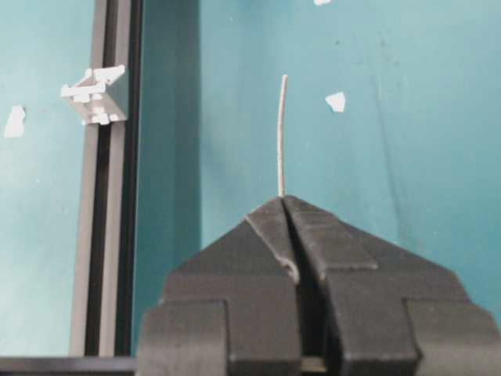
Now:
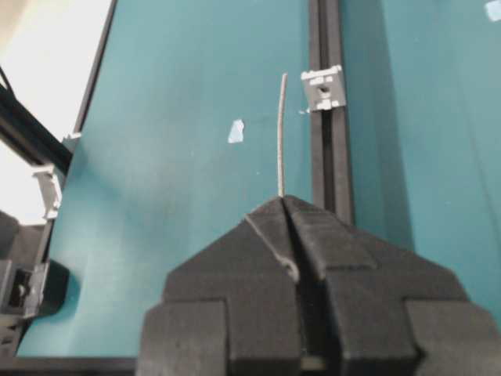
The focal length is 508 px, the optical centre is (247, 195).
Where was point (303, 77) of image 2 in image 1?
[63, 93]
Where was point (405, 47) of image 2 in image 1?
[214, 28]
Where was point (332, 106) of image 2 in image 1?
[110, 120]
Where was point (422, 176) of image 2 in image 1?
[216, 195]
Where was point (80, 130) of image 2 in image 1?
out of view
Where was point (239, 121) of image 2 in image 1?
[20, 107]
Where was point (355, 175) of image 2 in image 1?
[146, 190]
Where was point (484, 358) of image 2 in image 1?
on the gripper
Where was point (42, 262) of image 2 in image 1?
out of view
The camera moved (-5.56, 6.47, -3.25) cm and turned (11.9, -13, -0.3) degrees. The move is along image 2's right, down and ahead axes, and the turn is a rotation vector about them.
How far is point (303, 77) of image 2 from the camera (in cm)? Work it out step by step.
Same point in image 1: (63, 93)
Lens distortion: small
With the camera's turn undone = (63, 93) rotated by (-11.9, 13, 0.3) degrees = (188, 202)
Disparity in y = 202 − 77 = 125 px
Pixels from centre = 202 − 195 = 7 px
Depth = (focal length × move down − pixels from centre × move ahead) ÷ disparity = (508 × 6.47 − 7 × (-3.25)) ÷ 125 = (3286.76 − (-22.75)) ÷ 125 = 3309.51 ÷ 125 = 26.5 cm
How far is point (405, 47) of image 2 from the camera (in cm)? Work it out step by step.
Same point in image 1: (214, 28)
Lens distortion: small
With the camera's turn undone = (214, 28) rotated by (-11.9, 13, 0.3) degrees = (330, 138)
Disparity in y = 138 − 47 = 91 px
Pixels from centre = 138 − 195 = -57 px
Depth = (focal length × move down − pixels from centre × move ahead) ÷ disparity = (508 × 6.47 − (-57) × (-3.25)) ÷ 91 = (3286.76 − 185.25) ÷ 91 = 3101.51 ÷ 91 = 34.1 cm
